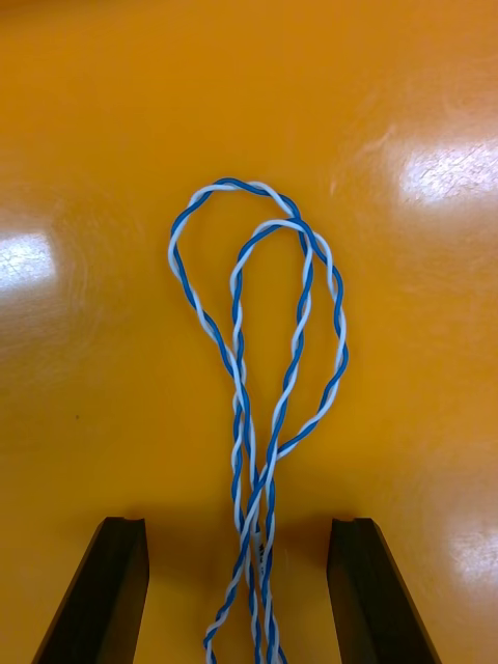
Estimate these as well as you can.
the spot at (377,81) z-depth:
8.4 cm.
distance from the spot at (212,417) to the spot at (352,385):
3.4 cm.
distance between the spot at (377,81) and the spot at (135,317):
7.2 cm.
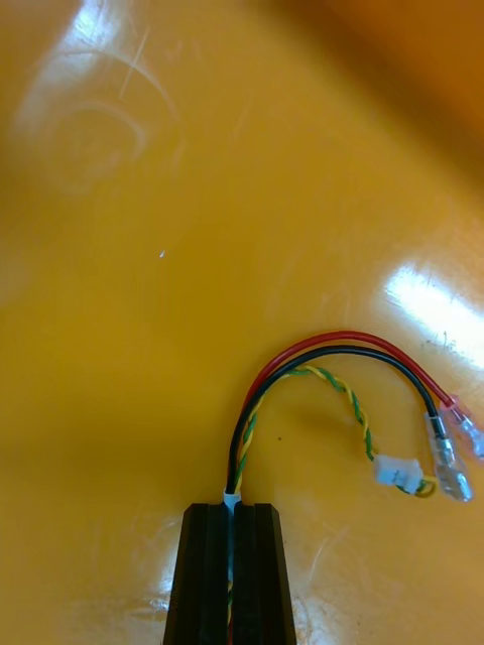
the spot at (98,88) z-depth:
8.2 cm.
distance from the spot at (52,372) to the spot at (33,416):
1.2 cm.
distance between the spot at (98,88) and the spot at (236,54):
3.0 cm.
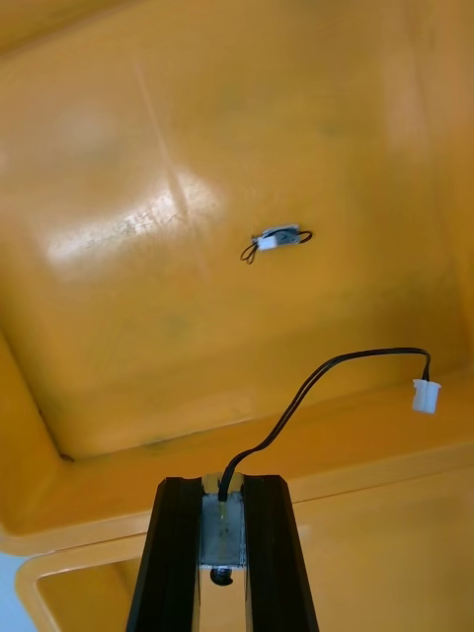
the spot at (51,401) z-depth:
28.5 cm.
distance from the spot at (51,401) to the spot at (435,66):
32.4 cm.
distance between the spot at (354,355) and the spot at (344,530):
14.2 cm.
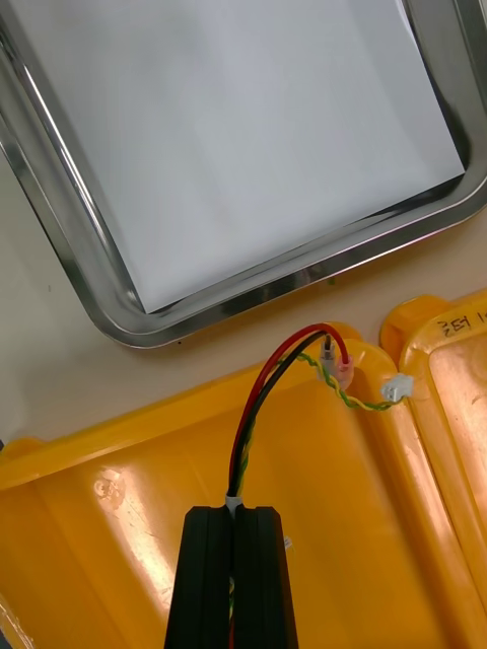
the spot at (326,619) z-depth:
32.4 cm.
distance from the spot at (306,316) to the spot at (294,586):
22.2 cm.
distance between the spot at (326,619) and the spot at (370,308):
25.9 cm.
